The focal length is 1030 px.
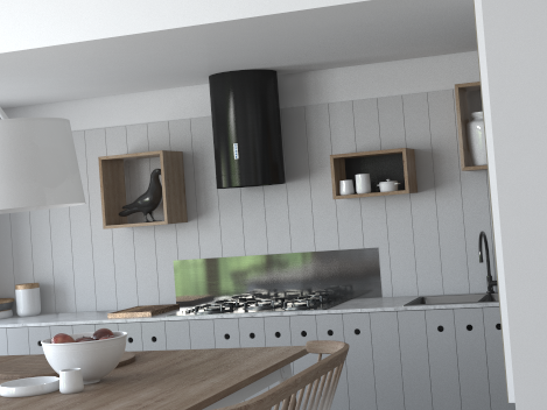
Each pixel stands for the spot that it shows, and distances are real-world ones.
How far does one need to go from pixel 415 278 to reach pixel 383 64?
4.23ft

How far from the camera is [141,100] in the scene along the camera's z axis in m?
6.67

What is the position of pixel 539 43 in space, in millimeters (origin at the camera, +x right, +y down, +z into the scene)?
(586, -357, 2257)

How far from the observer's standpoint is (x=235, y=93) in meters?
5.99

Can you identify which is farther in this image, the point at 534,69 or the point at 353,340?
the point at 353,340

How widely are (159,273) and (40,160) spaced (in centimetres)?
337

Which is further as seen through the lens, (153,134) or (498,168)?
(153,134)

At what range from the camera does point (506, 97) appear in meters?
2.28

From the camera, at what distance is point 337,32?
16.1 feet

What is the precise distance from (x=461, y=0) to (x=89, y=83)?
2549 mm

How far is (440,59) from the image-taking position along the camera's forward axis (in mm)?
6010

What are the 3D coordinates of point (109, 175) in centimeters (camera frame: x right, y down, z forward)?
(-104, -19, 652)

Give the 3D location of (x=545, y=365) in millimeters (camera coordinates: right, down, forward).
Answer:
(598, 352, 2271)

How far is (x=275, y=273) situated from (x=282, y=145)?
31.2 inches

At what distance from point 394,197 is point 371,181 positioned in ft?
0.56

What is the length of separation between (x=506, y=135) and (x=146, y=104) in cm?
460

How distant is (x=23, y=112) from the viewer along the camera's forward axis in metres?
6.97

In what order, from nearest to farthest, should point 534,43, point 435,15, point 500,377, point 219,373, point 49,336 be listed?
point 534,43
point 219,373
point 435,15
point 500,377
point 49,336

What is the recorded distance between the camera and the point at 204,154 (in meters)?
6.52

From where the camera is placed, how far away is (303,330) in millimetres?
5722

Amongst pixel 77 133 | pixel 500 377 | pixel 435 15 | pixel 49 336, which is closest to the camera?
pixel 435 15

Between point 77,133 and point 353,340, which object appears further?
point 77,133

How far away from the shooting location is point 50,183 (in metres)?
3.33
